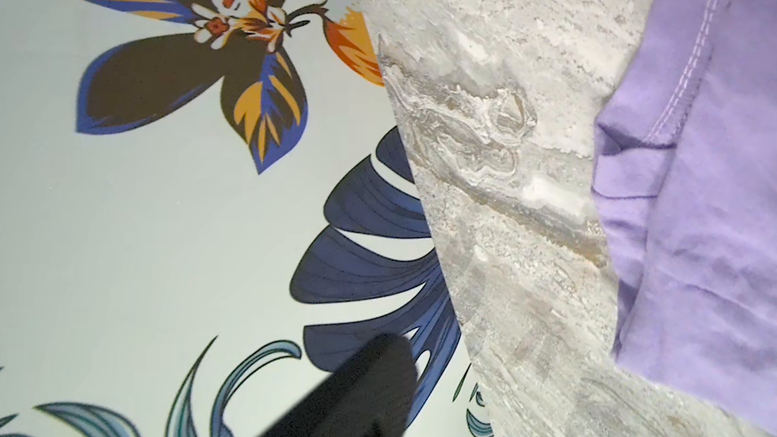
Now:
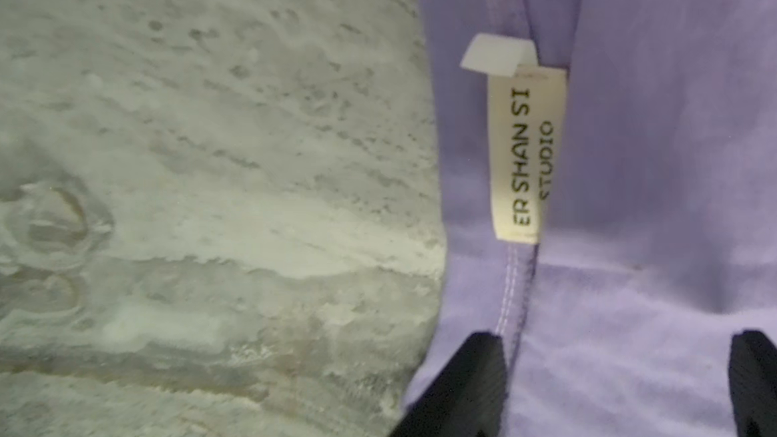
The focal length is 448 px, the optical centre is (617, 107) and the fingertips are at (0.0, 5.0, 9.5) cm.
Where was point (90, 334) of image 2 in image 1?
[516, 191]
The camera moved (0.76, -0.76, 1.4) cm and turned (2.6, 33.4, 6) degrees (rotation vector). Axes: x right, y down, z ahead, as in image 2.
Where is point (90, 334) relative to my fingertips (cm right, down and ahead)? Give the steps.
Match in image 1: (516, 191)
Lens distortion: small
Corrected for the turn = (516, 191) rotated by (-2.6, -33.4, -6) degrees = (165, 283)
Shift in x = 165 - 90 = 75 px
Pixels from centre = 165 - 617 = -452 px
Depth = (focal length × move right - pixels from centre × move ahead) / shift = (448 × 0.76 - (-452) × 1.4) / 75 = (340.48 - (-632.8)) / 75 = 973.28 / 75 = 13.0 cm
Right of the camera ≈ -15.3 cm
Down from the camera ≈ 6.2 cm
Offset = (right, down, depth) - fingertips = (-15.3, 6.2, 13.0) - (0.0, 5.0, 9.5) = (-15.3, 1.2, 3.5) cm
Between the fingers? no
